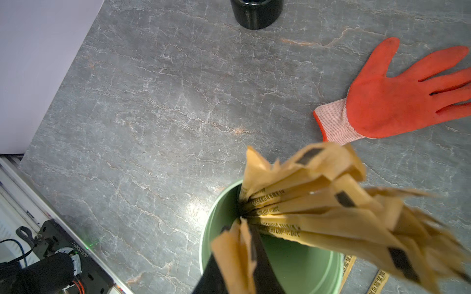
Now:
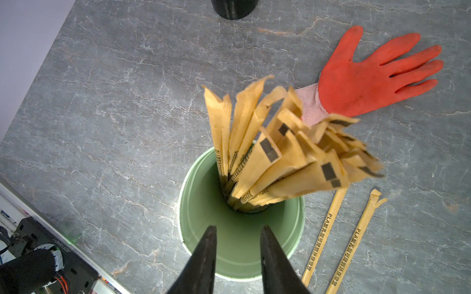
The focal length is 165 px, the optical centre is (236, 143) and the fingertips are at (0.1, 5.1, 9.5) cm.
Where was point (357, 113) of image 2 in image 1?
[390, 133]
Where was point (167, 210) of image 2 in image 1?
[182, 223]
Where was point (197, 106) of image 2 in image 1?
[215, 119]
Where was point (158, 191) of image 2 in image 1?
[174, 203]
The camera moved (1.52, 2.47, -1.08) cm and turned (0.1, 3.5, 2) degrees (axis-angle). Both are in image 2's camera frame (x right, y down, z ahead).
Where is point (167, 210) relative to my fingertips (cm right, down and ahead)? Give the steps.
In image 1: (182, 223)
Lens distortion: small
Corrected for the turn = (182, 223) rotated by (-0.1, -3.5, -2) degrees = (173, 227)
Shift in y = 227 - 210 = 17 px
Pixels from centre = 227 - 143 = 84 px
Depth = (focal length * move down - pixels from centre * move ahead) / shift = (165 * 2.47 - 84 * (-1.08)) / 17 = (407.55 - (-90.72)) / 17 = 498.27 / 17 = 29.3 cm
Right of the camera ≈ -12.3 cm
Down from the camera ≈ 11.2 cm
Offset = (right, down, depth) - fingertips = (-12.3, 11.2, 29.3) - (0.1, 5.1, 9.5) = (-12.4, 6.1, 19.8) cm
If I closed now, would that point be between the fingertips? no
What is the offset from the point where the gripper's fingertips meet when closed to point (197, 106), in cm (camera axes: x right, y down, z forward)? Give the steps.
In image 1: (215, 119)
Lens distortion: small, but non-square pixels can throw off triangulation
Depth ≈ 30.8 cm
Right of the camera ≈ -7.2 cm
Down from the camera ≈ -6.3 cm
Offset = (right, down, depth) - fingertips = (-7.2, -6.3, 30.8) - (0.1, 5.1, 9.5) = (-7.3, -11.4, 21.3) cm
If I closed now, would that point be between the fingertips? no
